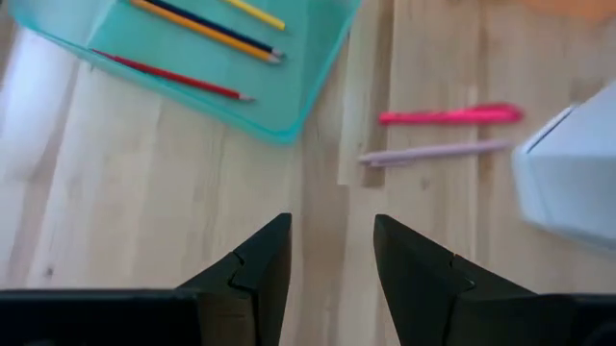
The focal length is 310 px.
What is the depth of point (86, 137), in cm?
29.9
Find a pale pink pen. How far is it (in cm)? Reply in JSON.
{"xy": [383, 159], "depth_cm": 30.0}
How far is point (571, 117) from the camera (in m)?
0.255
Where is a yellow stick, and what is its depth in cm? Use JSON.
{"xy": [276, 22], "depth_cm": 31.8}
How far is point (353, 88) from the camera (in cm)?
31.2
